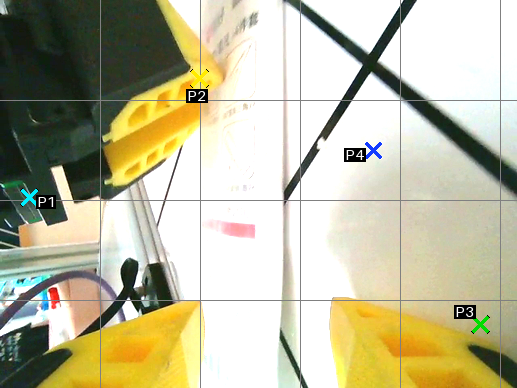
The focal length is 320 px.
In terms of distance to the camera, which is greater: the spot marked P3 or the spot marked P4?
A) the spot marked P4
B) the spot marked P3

A

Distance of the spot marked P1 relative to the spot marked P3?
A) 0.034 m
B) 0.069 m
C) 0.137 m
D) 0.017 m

C

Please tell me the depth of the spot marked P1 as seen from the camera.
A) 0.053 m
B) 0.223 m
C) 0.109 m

C

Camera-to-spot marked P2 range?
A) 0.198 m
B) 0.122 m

B

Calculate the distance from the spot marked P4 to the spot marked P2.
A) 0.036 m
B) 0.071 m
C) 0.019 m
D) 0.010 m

B

